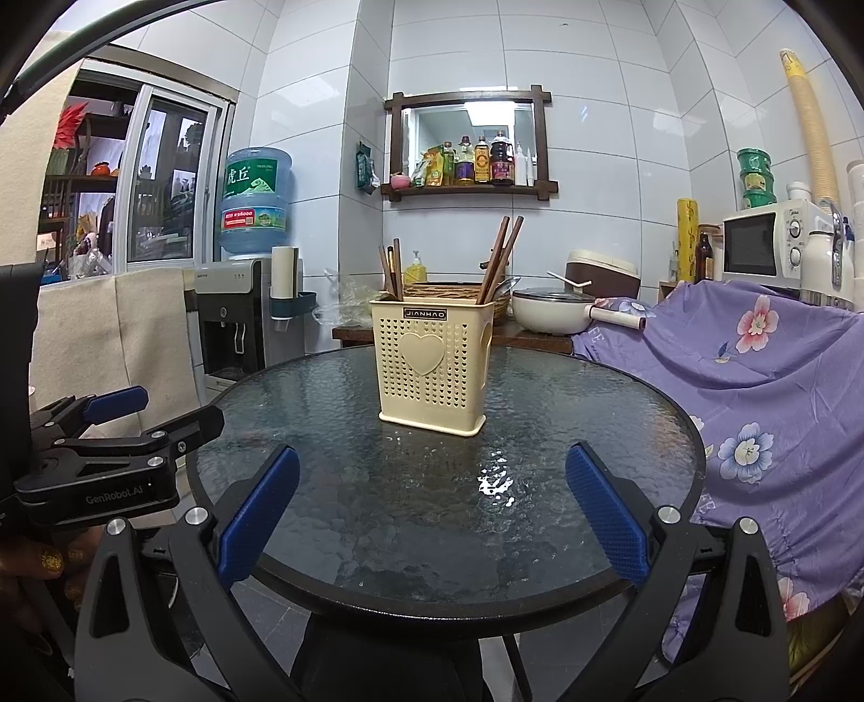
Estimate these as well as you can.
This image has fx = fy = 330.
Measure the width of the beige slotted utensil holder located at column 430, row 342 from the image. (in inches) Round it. 5 inches.
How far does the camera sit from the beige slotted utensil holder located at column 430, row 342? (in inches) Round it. 15 inches.
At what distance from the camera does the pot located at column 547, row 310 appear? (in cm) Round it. 96 centimetres.
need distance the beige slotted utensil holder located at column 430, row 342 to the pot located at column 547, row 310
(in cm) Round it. 69 centimetres.
